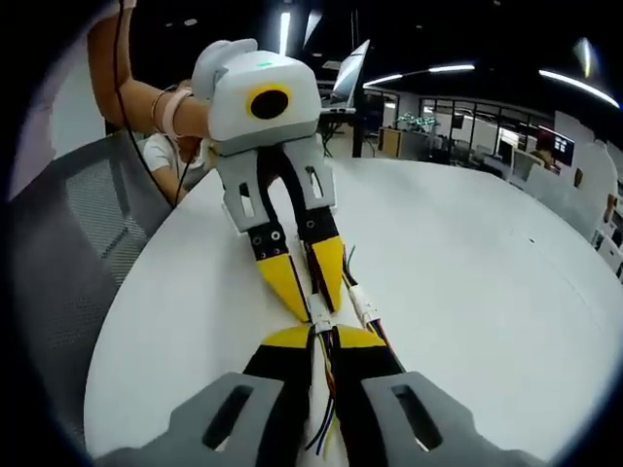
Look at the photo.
Operator: Estimate depth: the surface at (437, 99).
Robot: Depth: 380.9 cm.
Operator: Okay, the surface at (237, 94) versus the surface at (215, 184): which one's closer to the camera?
Robot: The nearer one is the surface at (237, 94).
Operator: If I'm looking through this camera, how far away is the surface at (411, 197)?
Robot: Roughly 33.5 cm.
Operator: I need to know: is the surface at (144, 253) over 40 cm from the camera? Write 1 for yes and 0 for no.
Robot: 0
Operator: Is the surface at (288, 212) located more distant from the camera compared to the surface at (375, 346)? Write 1 for yes and 0 for no.
Robot: 1
Operator: Let me check the distance from the surface at (144, 253) to the surface at (437, 99).
Robot: About 608.7 cm, straight-line.
